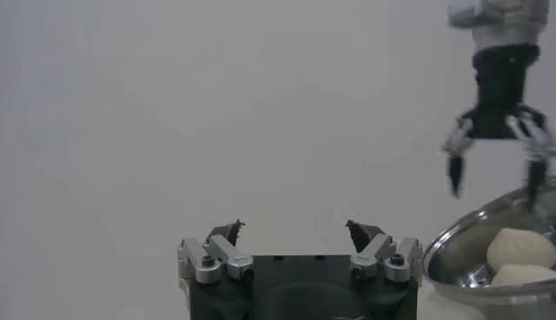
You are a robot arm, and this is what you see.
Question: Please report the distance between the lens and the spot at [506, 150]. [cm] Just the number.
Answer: 61.5

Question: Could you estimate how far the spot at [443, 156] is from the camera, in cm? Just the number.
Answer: 62.5

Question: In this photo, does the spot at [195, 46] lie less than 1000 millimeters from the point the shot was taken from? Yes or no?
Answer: yes

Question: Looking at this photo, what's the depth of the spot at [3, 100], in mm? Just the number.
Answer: 682

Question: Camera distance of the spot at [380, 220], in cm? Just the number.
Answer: 62.2

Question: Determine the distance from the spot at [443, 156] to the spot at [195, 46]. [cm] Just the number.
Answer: 62.7

